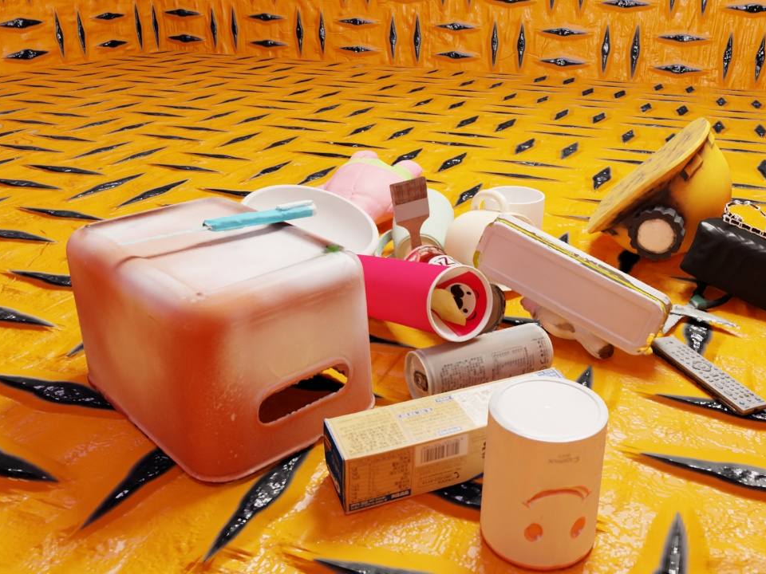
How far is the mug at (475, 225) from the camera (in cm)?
90.6
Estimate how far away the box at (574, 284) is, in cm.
76.0
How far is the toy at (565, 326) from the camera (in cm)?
79.2
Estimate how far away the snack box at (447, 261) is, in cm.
81.6
